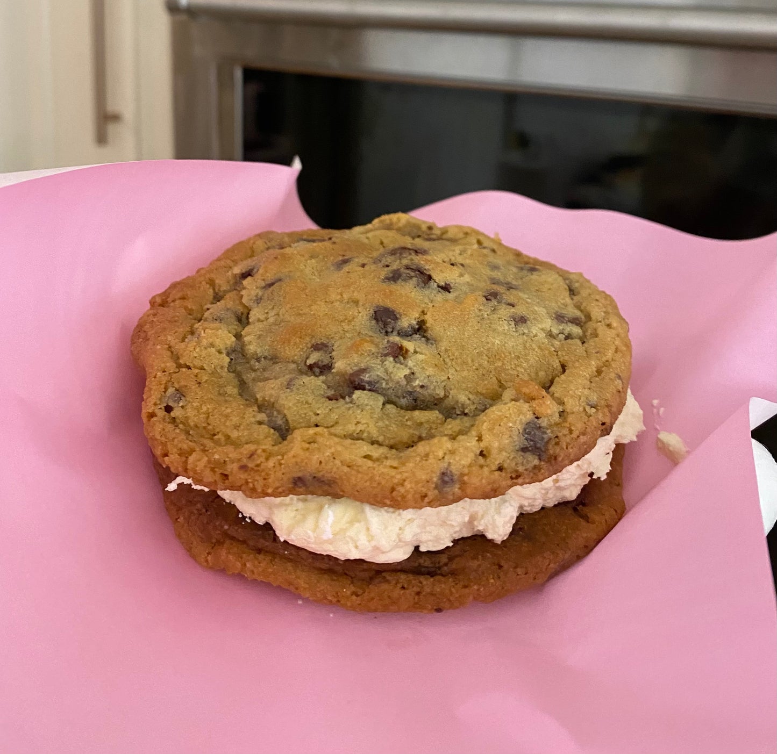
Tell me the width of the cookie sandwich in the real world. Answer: 9.2 centimeters, roughly.
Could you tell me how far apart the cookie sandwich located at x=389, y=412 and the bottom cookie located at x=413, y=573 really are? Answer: Looks like 3.1 centimeters.
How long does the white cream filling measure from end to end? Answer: around 8.6 centimeters
